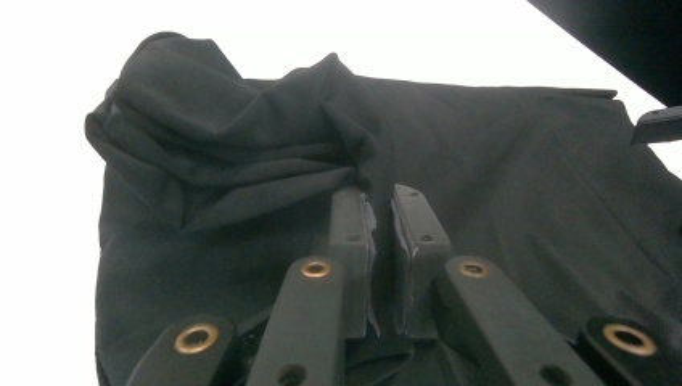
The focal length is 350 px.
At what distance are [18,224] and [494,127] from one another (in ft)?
0.860

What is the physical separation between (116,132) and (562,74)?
0.372m

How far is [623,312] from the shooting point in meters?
0.197

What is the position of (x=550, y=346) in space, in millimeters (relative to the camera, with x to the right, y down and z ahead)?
(31, 23, 51)

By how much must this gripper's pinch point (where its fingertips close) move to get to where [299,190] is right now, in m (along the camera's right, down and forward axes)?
(-0.024, -0.008, 0.007)

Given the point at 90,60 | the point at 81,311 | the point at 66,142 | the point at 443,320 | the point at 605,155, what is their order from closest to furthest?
1. the point at 443,320
2. the point at 81,311
3. the point at 66,142
4. the point at 90,60
5. the point at 605,155

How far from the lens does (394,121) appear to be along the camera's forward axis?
22.3 centimetres

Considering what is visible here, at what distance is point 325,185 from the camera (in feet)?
0.398

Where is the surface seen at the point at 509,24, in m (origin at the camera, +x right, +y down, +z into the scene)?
(0.170, -0.171, 0.352)

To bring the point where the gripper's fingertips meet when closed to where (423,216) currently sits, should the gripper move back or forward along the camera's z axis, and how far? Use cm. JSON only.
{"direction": "back", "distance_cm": 2.3}

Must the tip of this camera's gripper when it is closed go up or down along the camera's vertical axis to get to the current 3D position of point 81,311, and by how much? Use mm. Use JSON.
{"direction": "down", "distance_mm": 31}

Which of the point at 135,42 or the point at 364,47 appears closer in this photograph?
the point at 135,42

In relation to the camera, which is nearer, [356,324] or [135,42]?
[356,324]

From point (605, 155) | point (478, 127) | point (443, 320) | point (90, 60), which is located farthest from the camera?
point (605, 155)

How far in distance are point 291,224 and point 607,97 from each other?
1.149 ft

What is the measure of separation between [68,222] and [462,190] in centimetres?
19.2

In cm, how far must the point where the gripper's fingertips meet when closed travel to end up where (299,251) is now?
3.4

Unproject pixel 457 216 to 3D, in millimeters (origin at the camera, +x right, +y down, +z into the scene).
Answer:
(66, 13, 197)

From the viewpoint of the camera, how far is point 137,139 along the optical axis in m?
0.107

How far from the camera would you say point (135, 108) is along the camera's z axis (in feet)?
0.352

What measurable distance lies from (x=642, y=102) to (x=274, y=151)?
0.413m

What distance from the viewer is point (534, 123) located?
0.872ft

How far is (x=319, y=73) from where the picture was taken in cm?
12.9

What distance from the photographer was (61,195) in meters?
0.136

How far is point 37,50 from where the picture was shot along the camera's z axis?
16.6cm

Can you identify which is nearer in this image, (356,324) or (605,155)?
(356,324)

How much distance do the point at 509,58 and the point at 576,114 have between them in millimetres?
76
